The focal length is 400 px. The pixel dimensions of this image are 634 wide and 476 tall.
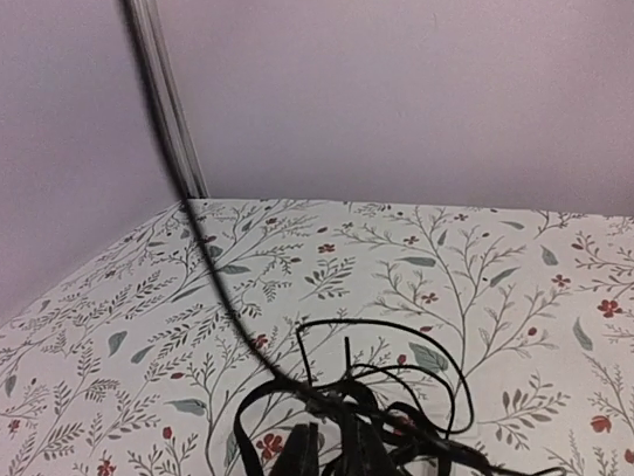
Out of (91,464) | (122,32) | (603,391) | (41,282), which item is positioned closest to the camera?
(603,391)

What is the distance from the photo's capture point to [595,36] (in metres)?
0.293

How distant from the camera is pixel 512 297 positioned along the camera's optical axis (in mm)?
259

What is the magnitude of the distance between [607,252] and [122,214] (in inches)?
23.73

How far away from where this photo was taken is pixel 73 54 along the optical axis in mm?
443

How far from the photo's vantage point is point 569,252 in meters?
0.286

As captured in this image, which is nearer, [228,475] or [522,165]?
[228,475]

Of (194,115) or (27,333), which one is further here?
(194,115)

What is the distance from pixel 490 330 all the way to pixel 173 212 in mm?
466

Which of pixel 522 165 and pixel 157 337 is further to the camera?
pixel 522 165

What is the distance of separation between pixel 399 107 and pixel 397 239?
170 mm

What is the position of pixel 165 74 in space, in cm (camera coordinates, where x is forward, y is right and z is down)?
(56.5, -24.1, -25.8)

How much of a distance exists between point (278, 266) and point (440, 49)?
0.926 ft

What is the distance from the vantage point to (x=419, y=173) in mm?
466

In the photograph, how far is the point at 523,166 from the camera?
1.307ft

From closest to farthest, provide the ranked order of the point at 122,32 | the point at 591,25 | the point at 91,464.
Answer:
the point at 91,464 < the point at 591,25 < the point at 122,32

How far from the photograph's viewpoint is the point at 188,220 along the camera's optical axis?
512mm

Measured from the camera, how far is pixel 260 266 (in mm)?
371

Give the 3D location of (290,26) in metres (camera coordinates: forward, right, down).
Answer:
(0.446, -0.034, -0.262)

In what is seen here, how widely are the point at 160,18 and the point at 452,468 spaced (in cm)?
65.8

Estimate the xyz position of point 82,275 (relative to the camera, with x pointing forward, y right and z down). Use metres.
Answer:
(0.435, -0.291, 0.046)

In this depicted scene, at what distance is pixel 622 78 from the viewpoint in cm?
29.8

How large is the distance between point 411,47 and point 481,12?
88mm
